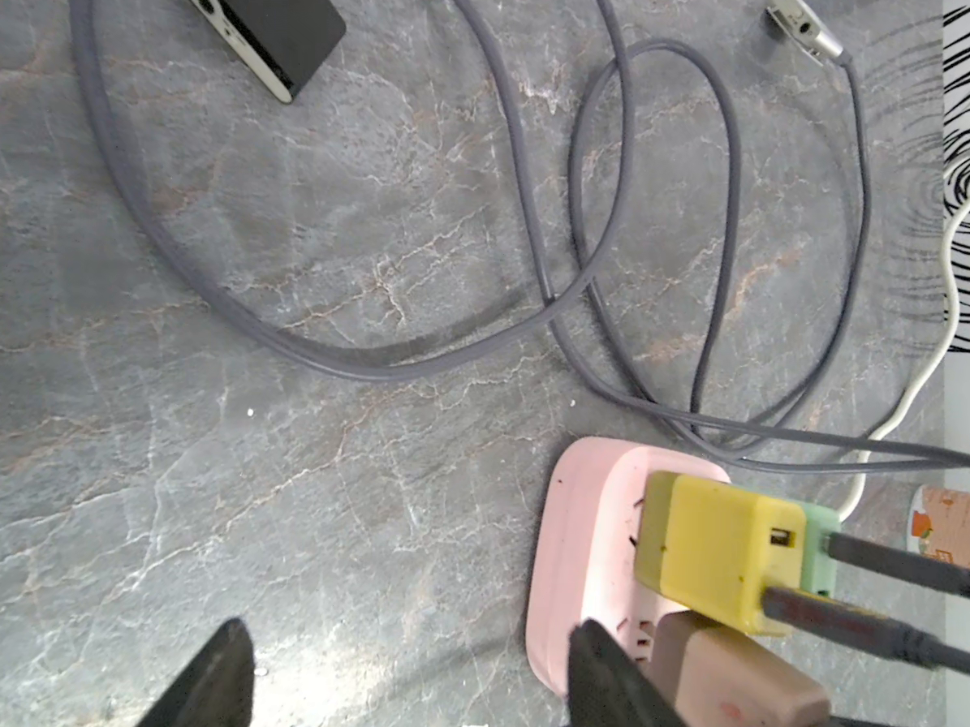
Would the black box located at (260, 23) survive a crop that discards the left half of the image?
No.
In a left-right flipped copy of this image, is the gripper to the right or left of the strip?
Right.
